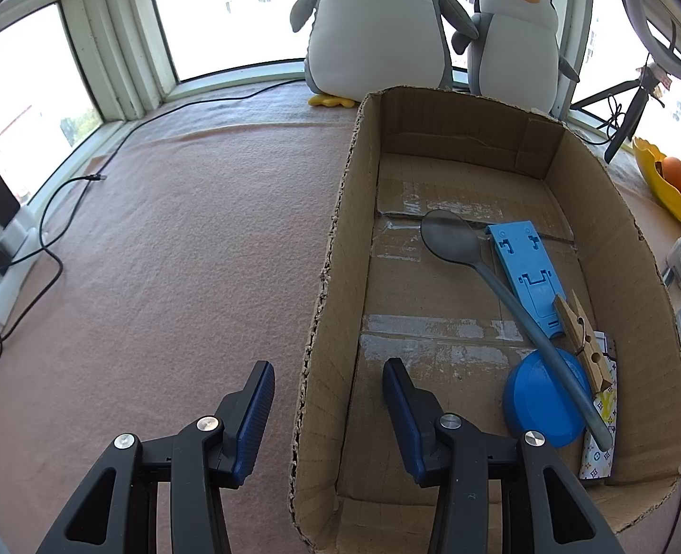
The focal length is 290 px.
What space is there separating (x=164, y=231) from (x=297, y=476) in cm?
20.8

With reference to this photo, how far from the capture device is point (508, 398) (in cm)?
10.9

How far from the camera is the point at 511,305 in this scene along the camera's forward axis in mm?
139

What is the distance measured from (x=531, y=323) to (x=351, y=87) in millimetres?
298

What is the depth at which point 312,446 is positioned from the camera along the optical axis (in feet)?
0.233

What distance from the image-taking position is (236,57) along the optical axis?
0.380 metres

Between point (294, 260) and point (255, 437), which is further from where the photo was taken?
point (294, 260)

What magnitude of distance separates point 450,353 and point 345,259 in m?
0.071

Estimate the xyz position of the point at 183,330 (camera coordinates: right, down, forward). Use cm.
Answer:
(-9.0, 3.0, 15.0)

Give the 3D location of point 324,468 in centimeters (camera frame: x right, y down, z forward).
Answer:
(-0.5, 6.3, 8.2)

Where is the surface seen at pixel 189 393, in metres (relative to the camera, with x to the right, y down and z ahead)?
(-0.078, 0.060, 0.129)

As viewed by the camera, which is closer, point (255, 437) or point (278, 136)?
point (255, 437)

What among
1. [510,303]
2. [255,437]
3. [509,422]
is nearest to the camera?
[255,437]

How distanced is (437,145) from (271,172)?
0.141m

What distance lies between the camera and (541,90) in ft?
0.813

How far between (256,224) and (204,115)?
10.71 inches

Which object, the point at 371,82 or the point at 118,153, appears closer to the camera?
the point at 371,82

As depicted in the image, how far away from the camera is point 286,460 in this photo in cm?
11.1

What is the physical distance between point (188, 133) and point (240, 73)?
197mm

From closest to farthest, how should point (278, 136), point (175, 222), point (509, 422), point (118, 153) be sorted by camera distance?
1. point (509, 422)
2. point (175, 222)
3. point (278, 136)
4. point (118, 153)

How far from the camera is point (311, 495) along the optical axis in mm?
67

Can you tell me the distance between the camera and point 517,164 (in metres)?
0.209

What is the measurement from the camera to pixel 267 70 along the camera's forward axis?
380 mm
